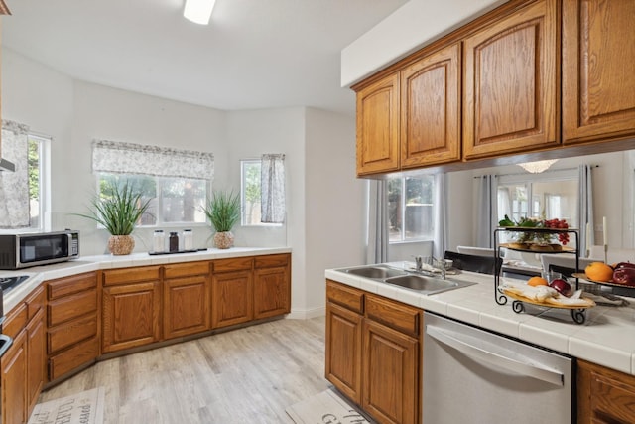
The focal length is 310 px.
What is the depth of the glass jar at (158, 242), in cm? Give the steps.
Endpoints: (159, 229), (159, 253)
Physical span: about 25.8 cm
Span in pixels = 253 - 229 = 24 px
Depth = focal length * physical span / span in pixels = 310 * 25.8 / 24 = 333.2 cm
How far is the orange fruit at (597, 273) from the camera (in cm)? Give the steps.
Endpoints: (584, 272), (613, 272)
Physical span: about 12.5 cm
Span in pixels = 613 - 584 = 29 px
Depth = focal length * physical span / span in pixels = 310 * 12.5 / 29 = 133.6 cm
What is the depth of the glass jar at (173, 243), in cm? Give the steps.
Endpoints: (173, 231), (173, 253)
Physical span: about 23.6 cm
Span in pixels = 253 - 231 = 22 px
Depth = focal length * physical span / span in pixels = 310 * 23.6 / 22 = 332.5 cm
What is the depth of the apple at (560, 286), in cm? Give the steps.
Endpoints: (552, 280), (570, 292)
Physical span: about 9.9 cm
Span in pixels = sqrt((570 - 552)^2 + (292 - 280)^2) = 22 px
Depth = focal length * physical span / span in pixels = 310 * 9.9 / 22 = 139.5 cm
